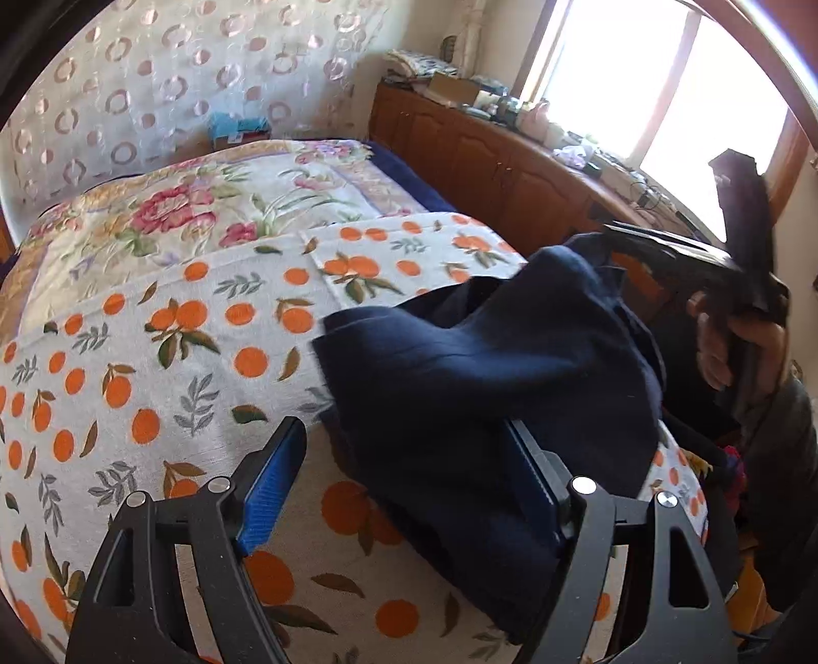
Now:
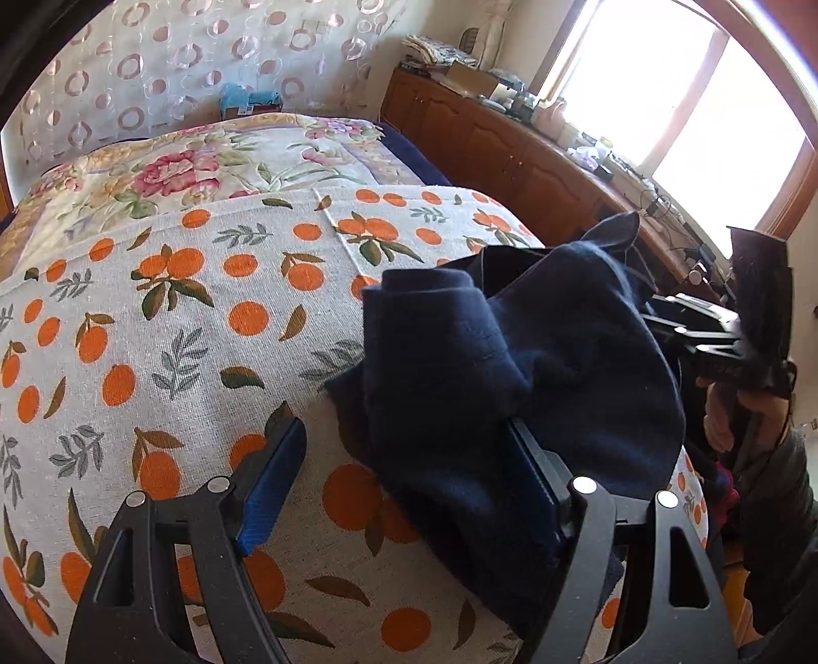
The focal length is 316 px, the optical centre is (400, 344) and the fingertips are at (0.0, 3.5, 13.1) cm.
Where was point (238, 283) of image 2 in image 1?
[240, 331]
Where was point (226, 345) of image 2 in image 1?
[233, 387]
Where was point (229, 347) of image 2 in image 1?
[236, 388]
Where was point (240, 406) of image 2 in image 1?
[249, 438]
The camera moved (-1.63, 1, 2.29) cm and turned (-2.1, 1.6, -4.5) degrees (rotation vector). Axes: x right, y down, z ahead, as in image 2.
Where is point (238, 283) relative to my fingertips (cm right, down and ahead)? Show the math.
In image 1: (240, 331)
Lens distortion: too large to triangulate
Depth ~ 15.0 cm
Right of the camera ~ -8.6 cm
Down from the camera ~ -3.2 cm
Offset = (right, down, depth) - fingertips = (-8.6, -3.2, 15.0) - (0.0, 3.5, 13.1) = (-8.6, -6.7, 1.9) cm
Between the fingers? no
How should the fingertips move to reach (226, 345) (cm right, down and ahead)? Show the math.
In image 1: (233, 387)
Lens distortion: too large to triangulate
Depth ~ 12.9 cm
Right of the camera ~ -8.0 cm
Down from the camera ~ 0.0 cm
Offset = (right, down, depth) - fingertips = (-8.0, 0.0, 12.9) - (0.0, 3.5, 13.1) = (-8.0, -3.5, -0.2) cm
Between the fingers? no
